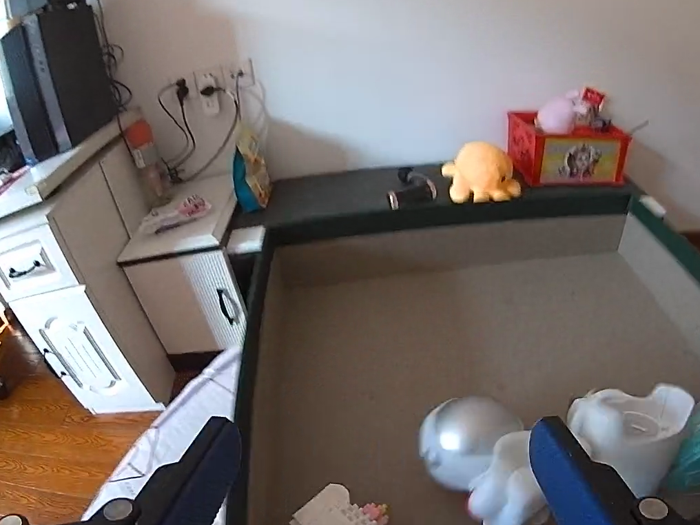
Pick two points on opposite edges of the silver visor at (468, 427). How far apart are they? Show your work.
Actual span: about 4.2 cm
Edges: (430, 475), (492, 399)
Apparent span = sqrt((492 - 430)^2 + (475 - 399)^2) = 98 px
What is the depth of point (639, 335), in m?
0.25
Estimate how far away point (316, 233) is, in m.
0.28
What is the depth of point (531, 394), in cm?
22.4
